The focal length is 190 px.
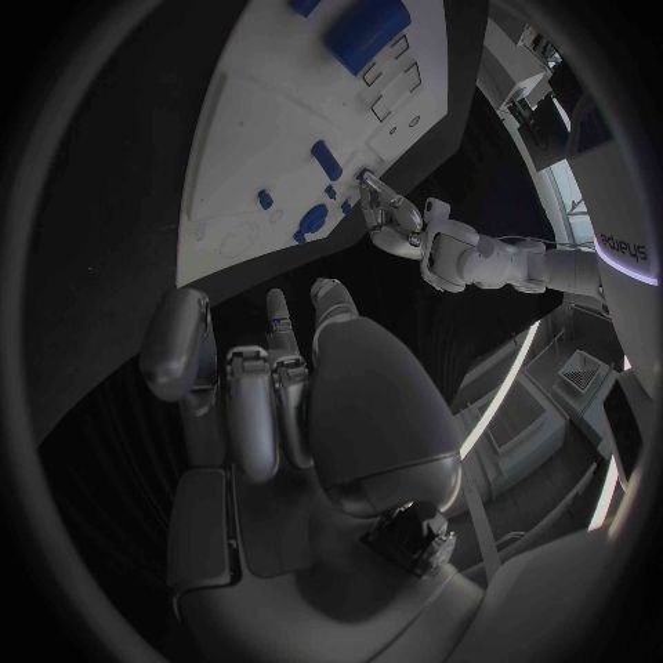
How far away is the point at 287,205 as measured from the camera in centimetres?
22.2

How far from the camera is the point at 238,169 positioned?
0.409 ft

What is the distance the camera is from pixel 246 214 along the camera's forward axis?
20.0 cm

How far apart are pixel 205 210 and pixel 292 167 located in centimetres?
9.5

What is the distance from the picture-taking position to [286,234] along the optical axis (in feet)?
1.05

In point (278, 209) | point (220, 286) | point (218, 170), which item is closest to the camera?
point (218, 170)

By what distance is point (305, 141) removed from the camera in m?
0.14

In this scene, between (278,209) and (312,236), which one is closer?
(278,209)

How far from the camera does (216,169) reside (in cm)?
10.9

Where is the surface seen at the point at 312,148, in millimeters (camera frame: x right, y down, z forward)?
(-15, -151, 157)

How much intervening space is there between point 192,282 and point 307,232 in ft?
0.70

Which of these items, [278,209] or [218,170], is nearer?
[218,170]

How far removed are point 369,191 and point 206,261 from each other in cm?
27.9

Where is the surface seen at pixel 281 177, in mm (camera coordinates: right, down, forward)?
(-49, -130, 168)

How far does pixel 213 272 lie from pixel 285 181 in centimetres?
16.4

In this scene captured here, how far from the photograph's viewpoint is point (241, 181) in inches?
5.42

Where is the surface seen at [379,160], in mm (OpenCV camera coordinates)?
(96, -250, 280)

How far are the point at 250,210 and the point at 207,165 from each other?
0.264 ft

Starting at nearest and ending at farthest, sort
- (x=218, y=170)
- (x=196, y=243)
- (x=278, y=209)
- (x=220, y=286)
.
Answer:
(x=218, y=170) < (x=196, y=243) < (x=278, y=209) < (x=220, y=286)

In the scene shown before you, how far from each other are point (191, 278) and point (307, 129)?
0.21 metres

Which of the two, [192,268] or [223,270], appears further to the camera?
[223,270]

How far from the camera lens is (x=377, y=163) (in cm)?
28.5

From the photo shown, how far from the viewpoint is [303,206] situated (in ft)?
0.90
